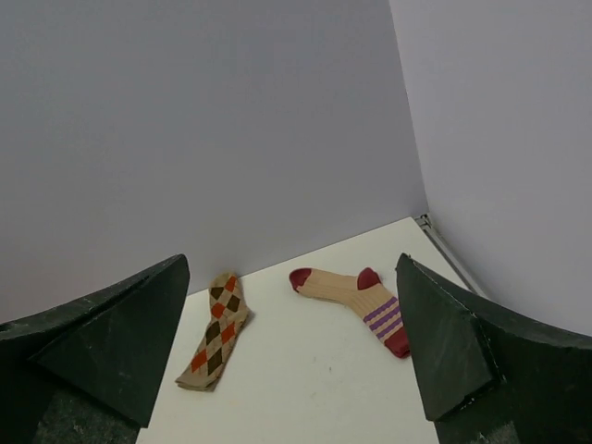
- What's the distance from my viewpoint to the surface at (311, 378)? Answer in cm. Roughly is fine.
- It's about 58 cm away.
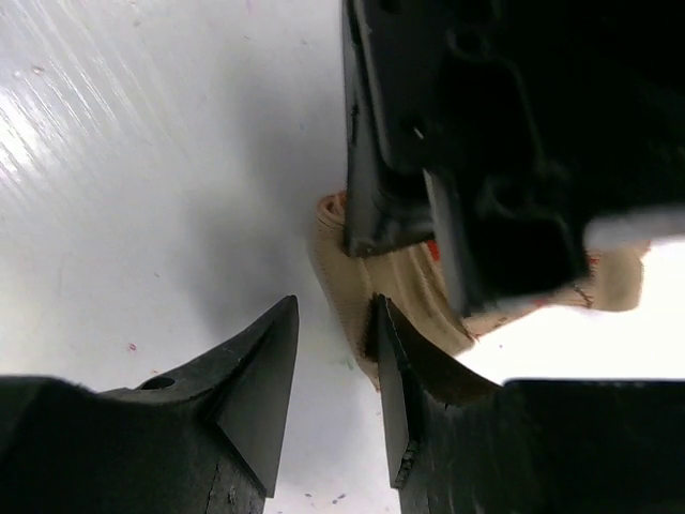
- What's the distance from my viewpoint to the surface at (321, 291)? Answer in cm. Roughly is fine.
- It's about 16 cm away.
